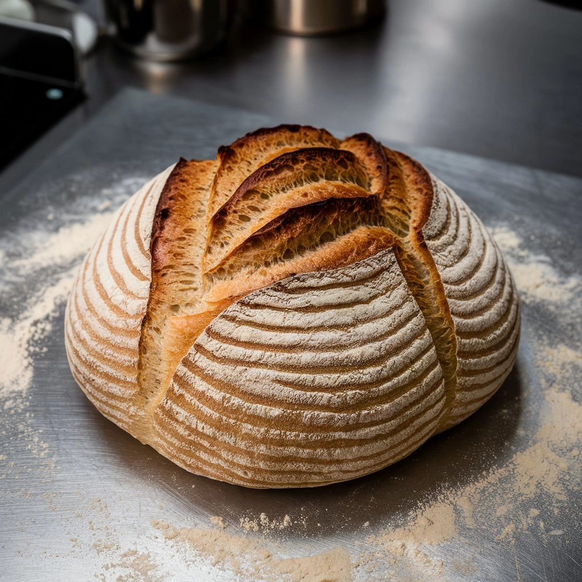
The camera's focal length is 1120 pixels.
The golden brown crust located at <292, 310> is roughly 0.230 metres across.
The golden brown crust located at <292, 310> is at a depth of 0.553 metres.
